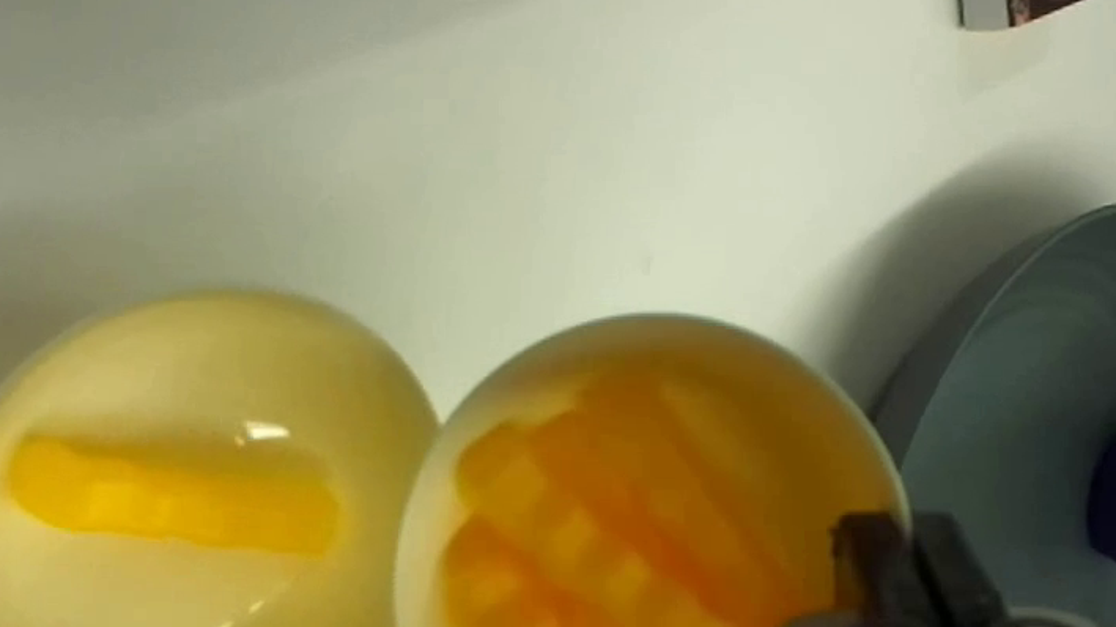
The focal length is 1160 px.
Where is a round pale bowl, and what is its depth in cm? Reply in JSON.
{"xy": [657, 421], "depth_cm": 16.6}
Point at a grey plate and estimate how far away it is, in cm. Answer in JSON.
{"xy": [1085, 347], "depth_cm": 42.4}
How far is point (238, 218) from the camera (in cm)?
21.8
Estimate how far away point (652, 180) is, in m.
0.28
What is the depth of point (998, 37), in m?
0.36
